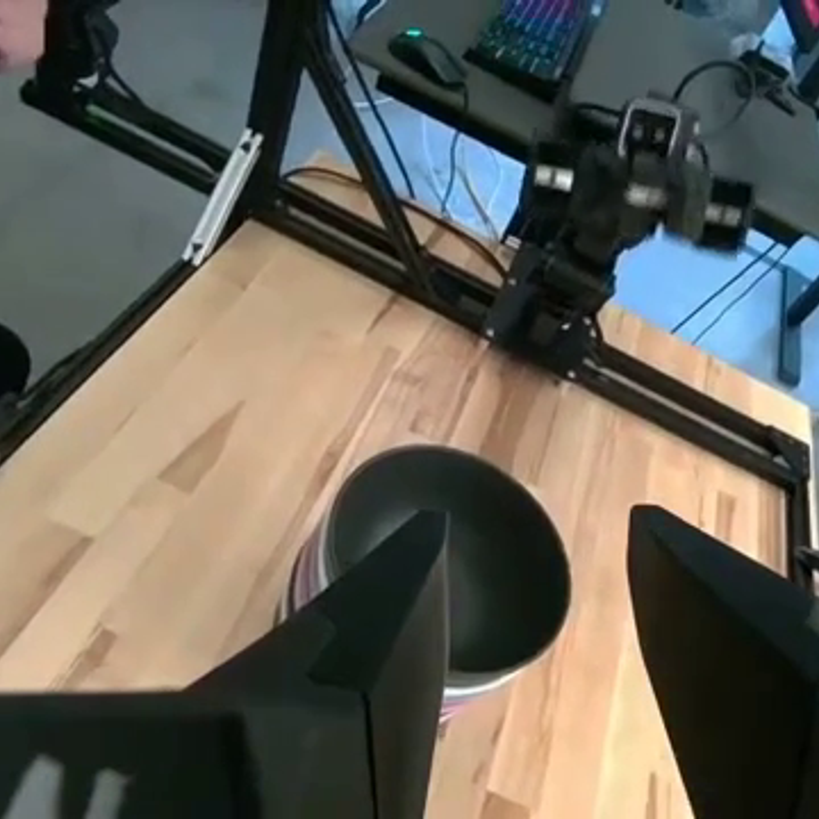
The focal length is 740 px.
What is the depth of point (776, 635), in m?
0.067
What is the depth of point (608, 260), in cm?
79.2
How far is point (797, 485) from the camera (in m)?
0.925
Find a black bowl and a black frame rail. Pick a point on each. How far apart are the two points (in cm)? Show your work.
Black bowl: pixel (506, 549), depth ≈ 47.4 cm
Black frame rail: pixel (381, 249), depth ≈ 89.8 cm
Gap across the image ≈ 31.7 cm
Depth gap = 89.8 - 47.4 = 42.4 cm
Distance = sqrt(gap across the image^2 + depth gap^2) = sqrt(31.7^2 + 42.4^2) = 52.9 cm
